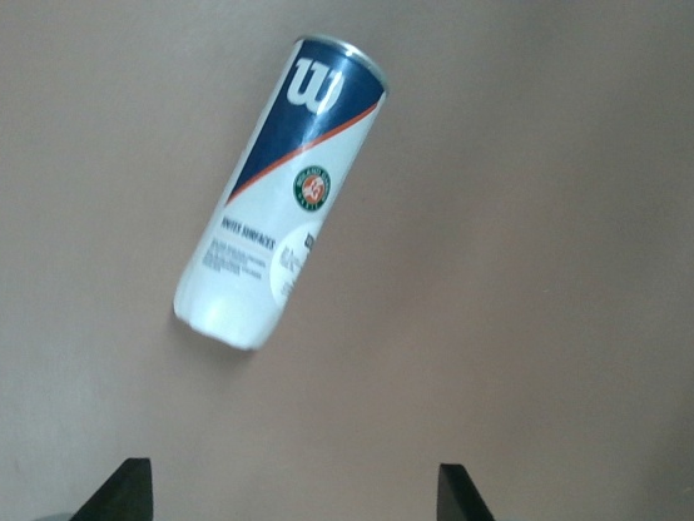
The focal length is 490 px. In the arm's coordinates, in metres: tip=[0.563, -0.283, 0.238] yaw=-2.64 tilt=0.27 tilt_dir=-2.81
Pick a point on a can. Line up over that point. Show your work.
Can: pixel (276, 203)
Spot straight below the gripper: (234, 346)
Error right in the image ≈ 0.025 m
Error up in the image ≈ 0.108 m
Image right, in the arm's axes = (cos(yaw), sin(yaw)) = (cos(-2.64), sin(-2.64)) = (-0.877, -0.481)
Image up, in the arm's axes = (-sin(yaw), cos(yaw)) = (0.481, -0.877)
Move = error right × image right + error up × image up = 0.025 × (-0.877, -0.481) + 0.108 × (0.481, -0.877) = (0.030, -0.107) m
New position = tip + move = (0.563, -0.283) + (0.030, -0.107) = (0.593, -0.390) m
Length of the move = √(0.030² + (-0.107)²) = 0.111 m
Lined up before the move (within 0.02 m)? 0.111 ≥ 0.02, so no
